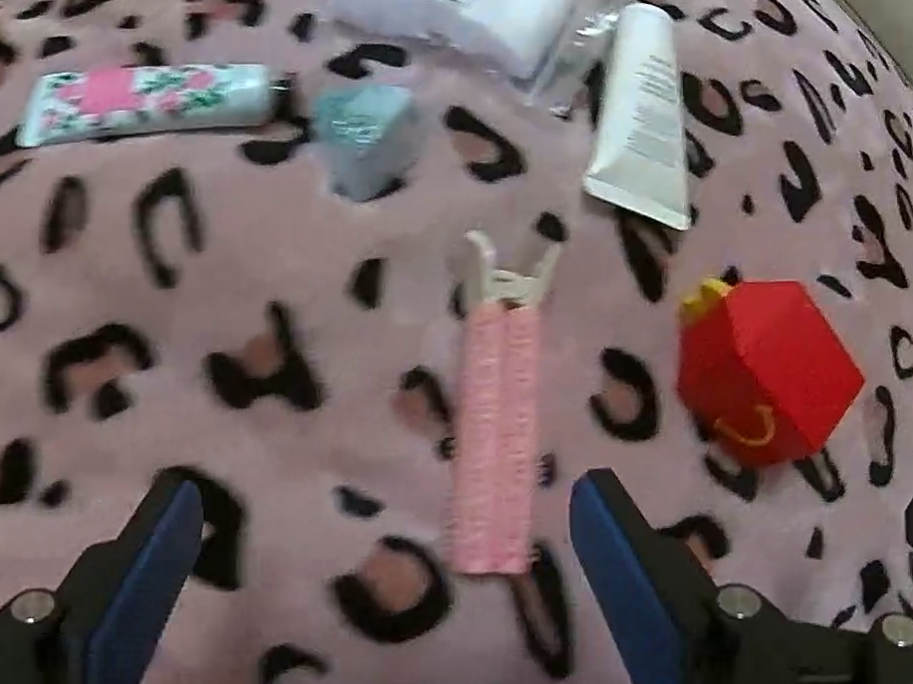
[request] Loading items starting from the right side of the image, is the floral tube located at 151,104 loaded before or after the pink clip?
[reply] after
[request] Which way could the teal cap located at 363,135 slide in the image and risk hitting the white tube located at 645,114, left or right?
[reply] right
[request] To line the teal cap located at 363,135 up horizontally with the floral tube located at 151,104 in the image, which way should it not slide, right or left?
[reply] right
[request] If a cloth were dragged sideways across the view toward the left, which would be the final one it met, the white tube located at 645,114 or the pink clip?
[reply] the pink clip
